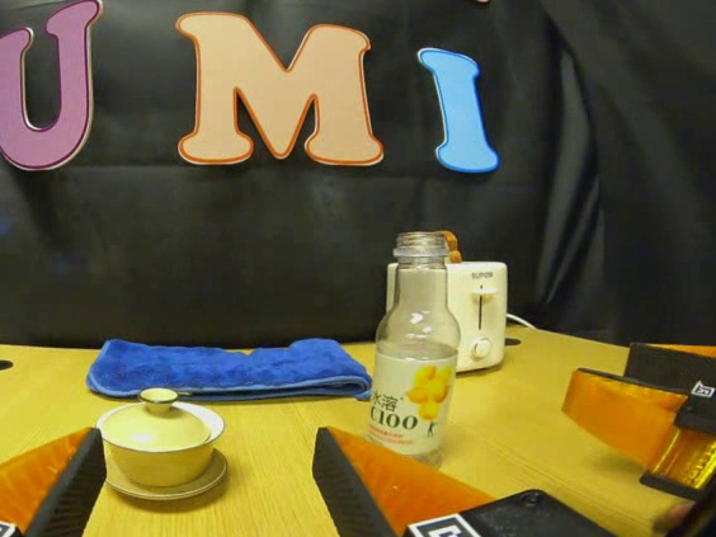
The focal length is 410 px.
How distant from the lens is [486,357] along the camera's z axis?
1.708ft

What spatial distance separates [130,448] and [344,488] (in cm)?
15.8

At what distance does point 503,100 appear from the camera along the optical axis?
2.562 feet

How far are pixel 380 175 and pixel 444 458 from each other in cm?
51.8

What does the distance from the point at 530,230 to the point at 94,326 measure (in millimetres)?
852

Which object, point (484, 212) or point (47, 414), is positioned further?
point (484, 212)

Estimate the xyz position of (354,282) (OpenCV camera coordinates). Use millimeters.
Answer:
(-5, 26, 684)

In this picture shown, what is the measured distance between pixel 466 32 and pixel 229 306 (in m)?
0.825

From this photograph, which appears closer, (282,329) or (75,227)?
(75,227)

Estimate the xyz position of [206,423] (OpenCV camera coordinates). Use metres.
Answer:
(-0.092, 0.118, 0.236)

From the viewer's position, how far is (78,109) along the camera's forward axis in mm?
423

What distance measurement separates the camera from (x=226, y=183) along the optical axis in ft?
1.934

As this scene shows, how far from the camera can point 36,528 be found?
5.4 cm

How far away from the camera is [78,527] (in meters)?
0.076

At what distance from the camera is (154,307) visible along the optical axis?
1.876 ft

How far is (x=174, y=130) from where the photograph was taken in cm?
54.9

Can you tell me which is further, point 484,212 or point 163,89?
point 484,212

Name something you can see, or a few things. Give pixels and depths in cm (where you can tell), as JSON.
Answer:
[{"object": "white toaster", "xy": [479, 310], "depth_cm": 51.1}, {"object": "teacup", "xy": [160, 446], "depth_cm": 19.9}, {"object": "folded blue towel", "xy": [227, 367], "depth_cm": 41.9}, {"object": "water bottle", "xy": [414, 353]}]
